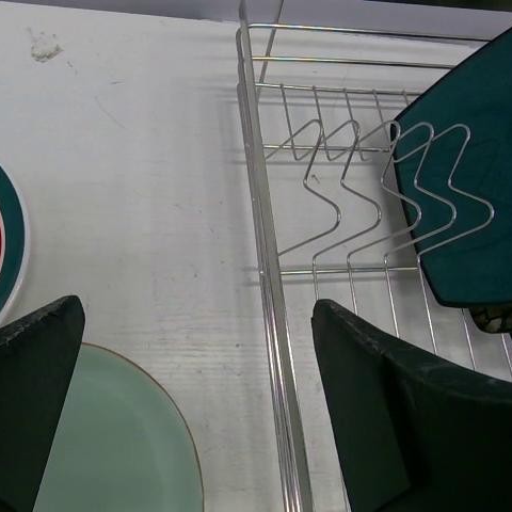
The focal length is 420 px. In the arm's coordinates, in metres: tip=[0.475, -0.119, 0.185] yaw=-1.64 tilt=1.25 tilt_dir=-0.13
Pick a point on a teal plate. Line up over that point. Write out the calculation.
Teal plate: at (123, 453)
Where the gripper would land: (164, 362)
Error right in the picture ≈ -0.025 m
Error up in the picture ≈ -0.061 m
Picture right, in the arm's axes = (cos(yaw), sin(yaw)) = (cos(-1.64), sin(-1.64)) = (-0.069, -0.998)
Picture up, in the arm's axes = (-sin(yaw), cos(yaw)) = (0.998, -0.069)
Move = error right × picture right + error up × picture up = -0.025 × (-0.069, -0.998) + (-0.061) × (0.998, -0.069) = (-0.059, 0.029) m
New position = tip + move = (0.475, -0.119) + (-0.059, 0.029) = (0.416, -0.090) m
Length of the move = √((-0.059)² + 0.029²) = 0.066 m
Lined up already (within 0.02 m)? 0.066 ≥ 0.02, so no
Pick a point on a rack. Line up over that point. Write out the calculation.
Rack: at (319, 109)
Where the gripper would land: (164, 362)
Error right in the picture ≈ 0.131 m
Error up in the picture ≈ 0.230 m
Picture right, in the arm's axes = (cos(yaw), sin(yaw)) = (cos(-1.64), sin(-1.64)) = (-0.069, -0.998)
Picture up, in the arm's axes = (-sin(yaw), cos(yaw)) = (0.998, -0.069)
Move = error right × picture right + error up × picture up = 0.131 × (-0.069, -0.998) + 0.230 × (0.998, -0.069) = (0.221, -0.147) m
New position = tip + move = (0.475, -0.119) + (0.221, -0.147) = (0.696, -0.266) m
Length of the move = √(0.221² + (-0.147)²) = 0.265 m
Lined up already (within 0.02 m)? 0.265 ≥ 0.02, so no
